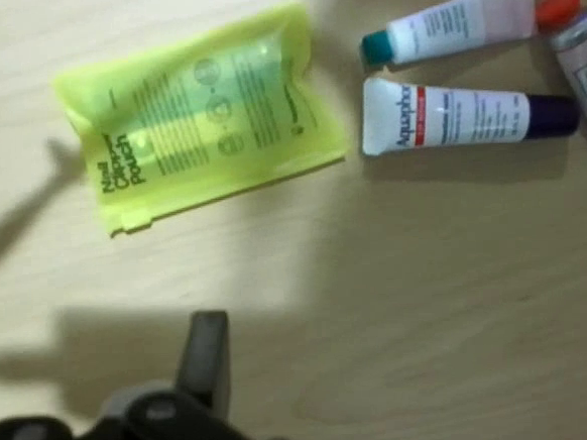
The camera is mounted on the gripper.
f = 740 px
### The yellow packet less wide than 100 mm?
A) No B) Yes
B

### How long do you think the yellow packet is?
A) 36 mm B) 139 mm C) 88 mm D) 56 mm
C

